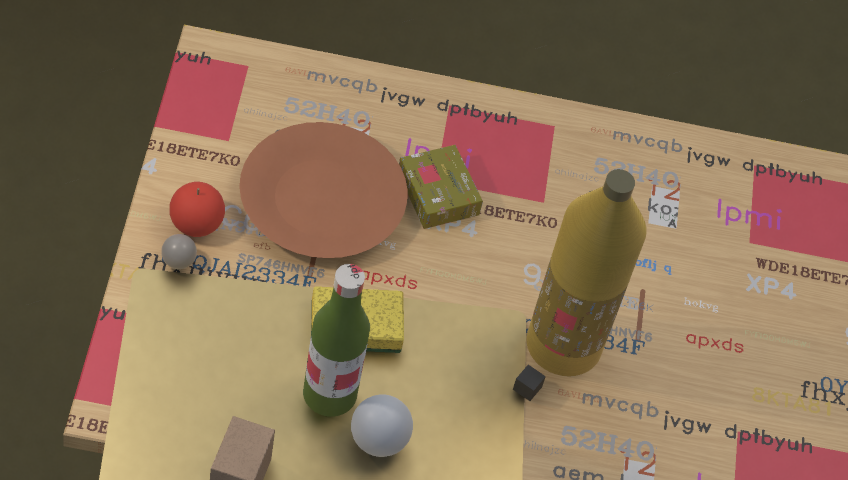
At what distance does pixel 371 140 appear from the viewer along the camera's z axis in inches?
92.89

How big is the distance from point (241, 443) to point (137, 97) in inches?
52.17

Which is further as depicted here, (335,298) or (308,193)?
(308,193)

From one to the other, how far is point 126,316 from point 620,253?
561 millimetres

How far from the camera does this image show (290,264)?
2.270 meters

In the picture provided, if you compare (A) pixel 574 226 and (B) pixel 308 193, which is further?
(B) pixel 308 193

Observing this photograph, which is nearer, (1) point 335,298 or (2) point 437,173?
(1) point 335,298

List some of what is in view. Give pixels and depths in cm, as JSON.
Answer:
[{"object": "bottle", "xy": [338, 346], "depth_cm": 204.6}]

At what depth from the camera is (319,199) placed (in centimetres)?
232.3

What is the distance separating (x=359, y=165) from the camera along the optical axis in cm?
235.4

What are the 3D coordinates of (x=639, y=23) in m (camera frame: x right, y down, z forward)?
(0.381, -0.383, 3.503)

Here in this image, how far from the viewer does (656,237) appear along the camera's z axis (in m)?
2.358

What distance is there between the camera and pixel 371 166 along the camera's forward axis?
7.713 feet

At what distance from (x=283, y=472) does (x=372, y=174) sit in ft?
1.347

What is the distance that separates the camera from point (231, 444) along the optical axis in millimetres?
2051

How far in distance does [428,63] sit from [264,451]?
1.446 meters

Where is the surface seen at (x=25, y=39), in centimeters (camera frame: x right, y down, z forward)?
(-66.6, -33.5, 330.8)

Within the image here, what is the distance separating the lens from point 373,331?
2196 millimetres
